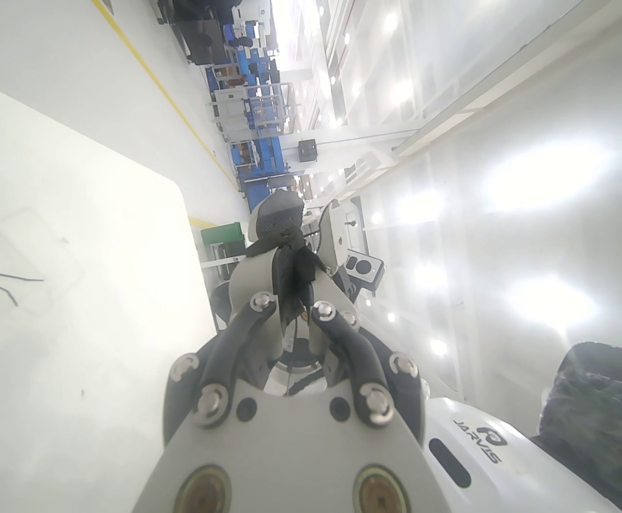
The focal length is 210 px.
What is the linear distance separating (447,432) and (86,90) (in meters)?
2.222

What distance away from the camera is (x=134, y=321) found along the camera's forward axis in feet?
1.337

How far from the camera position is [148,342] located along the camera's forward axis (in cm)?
43.2

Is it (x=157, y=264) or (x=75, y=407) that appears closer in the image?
(x=75, y=407)

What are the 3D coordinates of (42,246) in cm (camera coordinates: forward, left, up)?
(27.4, 32.4, 1.1)

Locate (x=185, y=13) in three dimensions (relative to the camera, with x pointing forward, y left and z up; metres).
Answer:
(2.864, 1.502, 3.183)

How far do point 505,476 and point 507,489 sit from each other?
0.049 ft

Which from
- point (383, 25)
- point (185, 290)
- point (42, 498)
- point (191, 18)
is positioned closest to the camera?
point (42, 498)

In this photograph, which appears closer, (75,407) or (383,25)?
(75,407)

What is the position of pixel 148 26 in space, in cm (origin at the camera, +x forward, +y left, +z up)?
(230.7, 160.3, 242.5)

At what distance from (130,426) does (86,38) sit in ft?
7.406

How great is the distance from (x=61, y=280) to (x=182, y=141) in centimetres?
310.0

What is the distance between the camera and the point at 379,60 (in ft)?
15.696

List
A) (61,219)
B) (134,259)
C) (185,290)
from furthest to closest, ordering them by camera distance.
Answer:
1. (185,290)
2. (134,259)
3. (61,219)

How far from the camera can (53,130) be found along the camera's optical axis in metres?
0.322

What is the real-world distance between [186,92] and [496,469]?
4.486 metres

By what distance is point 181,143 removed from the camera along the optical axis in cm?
270.7

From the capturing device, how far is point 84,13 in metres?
1.419

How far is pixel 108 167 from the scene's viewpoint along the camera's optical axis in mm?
420

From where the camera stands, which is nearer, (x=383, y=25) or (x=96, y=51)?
(x=96, y=51)

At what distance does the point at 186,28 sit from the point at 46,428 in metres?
4.601

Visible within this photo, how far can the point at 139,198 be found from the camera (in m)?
0.503

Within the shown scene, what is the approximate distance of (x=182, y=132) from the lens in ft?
9.202
